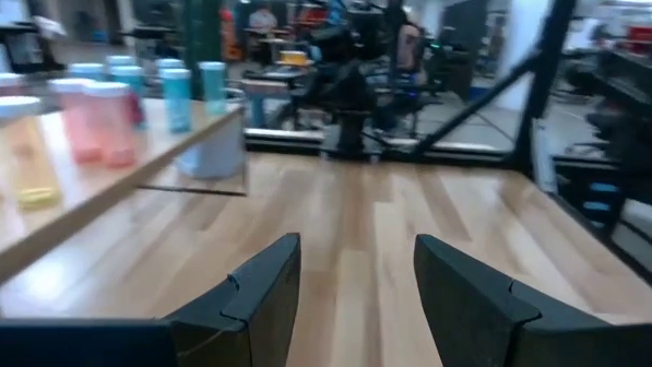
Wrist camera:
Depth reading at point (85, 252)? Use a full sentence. In camera coordinates, point (85, 252) has a depth of 41.0 cm.
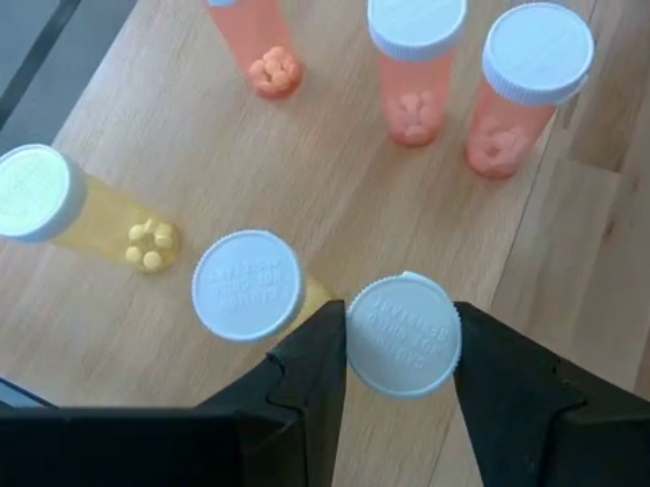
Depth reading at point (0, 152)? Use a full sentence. In camera coordinates, point (0, 152) has a depth of 148.1 cm.
